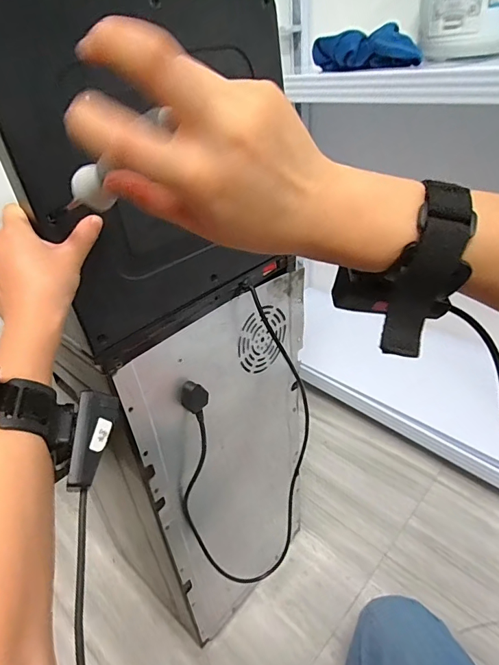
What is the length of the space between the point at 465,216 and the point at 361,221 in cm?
4.8

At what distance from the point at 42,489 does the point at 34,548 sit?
0.109 feet

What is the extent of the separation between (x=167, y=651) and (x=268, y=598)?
227mm

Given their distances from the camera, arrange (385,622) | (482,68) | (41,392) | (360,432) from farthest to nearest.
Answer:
(360,432) > (482,68) > (385,622) > (41,392)

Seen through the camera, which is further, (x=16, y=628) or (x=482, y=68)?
(x=482, y=68)

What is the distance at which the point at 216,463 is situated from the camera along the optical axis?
63.6cm

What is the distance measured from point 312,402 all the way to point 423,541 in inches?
19.27

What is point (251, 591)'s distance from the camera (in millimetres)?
909

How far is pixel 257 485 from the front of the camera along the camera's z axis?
2.557 feet

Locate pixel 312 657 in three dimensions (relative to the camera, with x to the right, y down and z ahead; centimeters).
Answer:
(12.3, 62.9, 80.5)

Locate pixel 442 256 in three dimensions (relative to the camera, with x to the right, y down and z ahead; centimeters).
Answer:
(9.6, -3.8, 20.7)

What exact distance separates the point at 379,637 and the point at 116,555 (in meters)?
0.638

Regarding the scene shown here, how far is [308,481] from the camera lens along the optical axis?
1.128 m

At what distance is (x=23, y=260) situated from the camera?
0.324m

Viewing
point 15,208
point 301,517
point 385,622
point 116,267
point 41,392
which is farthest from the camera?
point 301,517

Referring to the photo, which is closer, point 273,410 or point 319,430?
point 273,410

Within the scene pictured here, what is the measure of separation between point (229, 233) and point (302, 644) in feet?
3.037

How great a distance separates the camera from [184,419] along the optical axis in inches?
22.09

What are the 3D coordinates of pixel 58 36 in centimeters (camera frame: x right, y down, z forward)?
(-22.0, -34.1, 48.0)

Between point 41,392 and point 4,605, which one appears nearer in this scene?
point 4,605

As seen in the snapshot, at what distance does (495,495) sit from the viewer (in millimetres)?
1035

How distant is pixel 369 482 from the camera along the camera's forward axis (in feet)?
3.697

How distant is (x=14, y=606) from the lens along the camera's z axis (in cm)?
21.0
